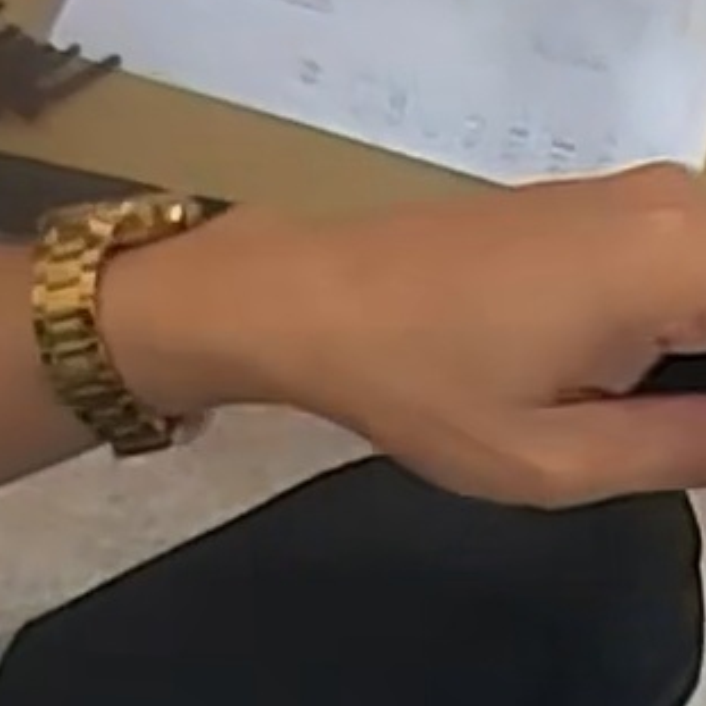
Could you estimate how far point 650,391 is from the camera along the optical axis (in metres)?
0.360

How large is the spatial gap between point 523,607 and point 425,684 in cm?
3.8

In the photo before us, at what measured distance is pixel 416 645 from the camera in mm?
496

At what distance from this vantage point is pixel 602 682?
499 millimetres

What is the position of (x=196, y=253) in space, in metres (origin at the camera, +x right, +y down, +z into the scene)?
(-0.037, -0.024, 0.387)

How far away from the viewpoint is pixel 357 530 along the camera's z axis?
0.557 m

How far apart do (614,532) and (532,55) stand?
296 millimetres

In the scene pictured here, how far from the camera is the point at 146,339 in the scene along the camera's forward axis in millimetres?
378

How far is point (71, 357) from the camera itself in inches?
15.15

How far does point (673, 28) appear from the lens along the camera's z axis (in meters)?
0.755

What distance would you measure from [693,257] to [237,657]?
240 millimetres

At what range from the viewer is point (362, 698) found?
495mm

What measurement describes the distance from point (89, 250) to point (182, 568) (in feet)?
0.693

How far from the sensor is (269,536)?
573 millimetres

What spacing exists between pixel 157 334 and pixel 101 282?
20 millimetres

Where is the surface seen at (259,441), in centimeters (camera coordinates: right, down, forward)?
(-4.1, 3.9, 71.5)

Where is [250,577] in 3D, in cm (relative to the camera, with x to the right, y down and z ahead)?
(-3.5, 7.6, 54.8)

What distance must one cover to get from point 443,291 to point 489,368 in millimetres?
20
